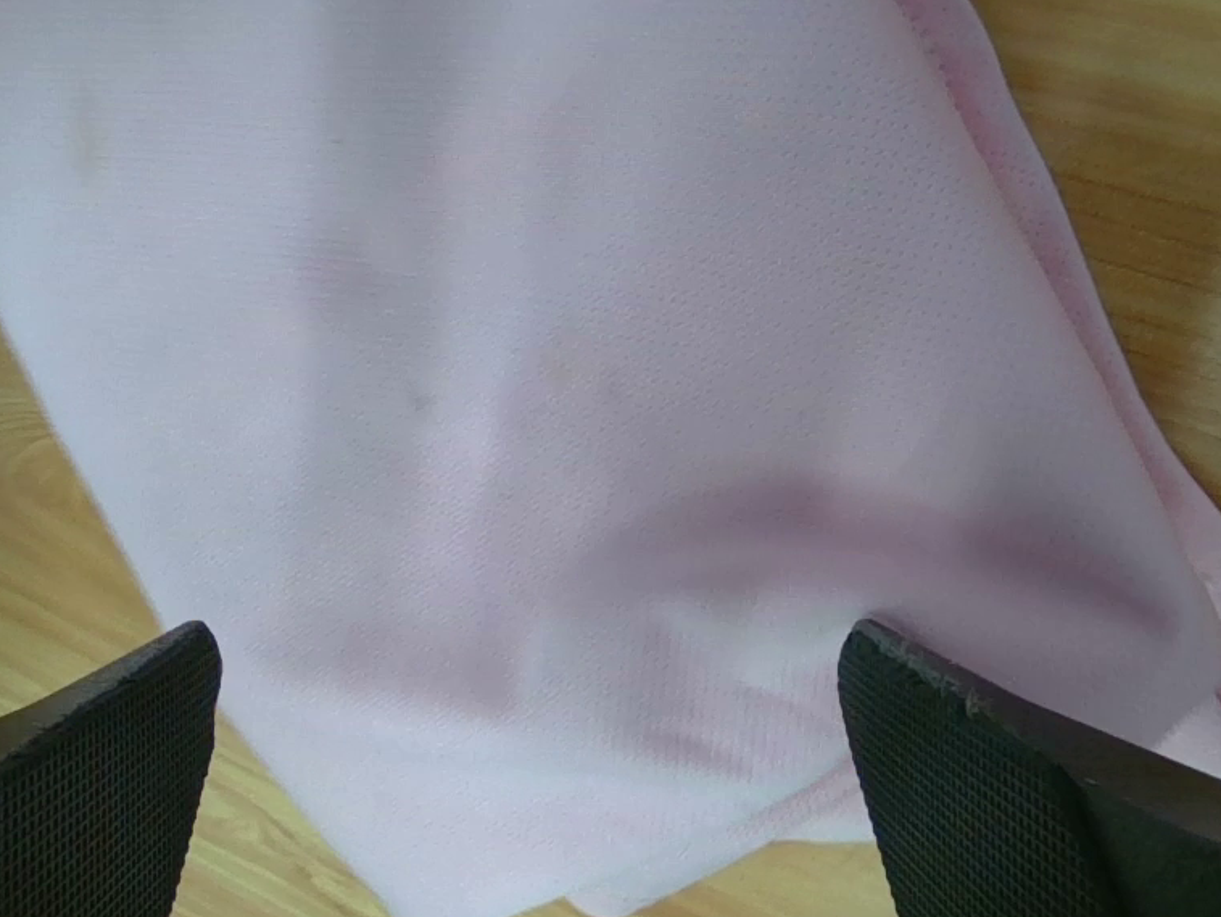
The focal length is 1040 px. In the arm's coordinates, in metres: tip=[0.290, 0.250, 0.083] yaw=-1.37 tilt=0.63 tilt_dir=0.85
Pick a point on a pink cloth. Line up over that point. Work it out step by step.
Pink cloth: pixel (527, 260)
Spot straight below the gripper: (617, 543)
Error right in the picture ≈ -0.017 m
Error up in the picture ≈ 0.046 m
Picture right, in the arm's axes = (cos(yaw), sin(yaw)) = (cos(-1.37), sin(-1.37)) = (0.199, -0.980)
Picture up, in the arm's axes = (-sin(yaw), cos(yaw)) = (0.980, 0.199)
Move = error right × picture right + error up × picture up = -0.017 × (0.199, -0.980) + 0.046 × (0.980, 0.199) = (0.042, 0.026) m
Goal = tip + move = (0.290, 0.250) + (0.042, 0.026) = (0.332, 0.276) m
Length of the move = √(0.042² + 0.026²) = 0.049 m
Lined up already (within 0.02 m)? 0.049 ≥ 0.02, so no
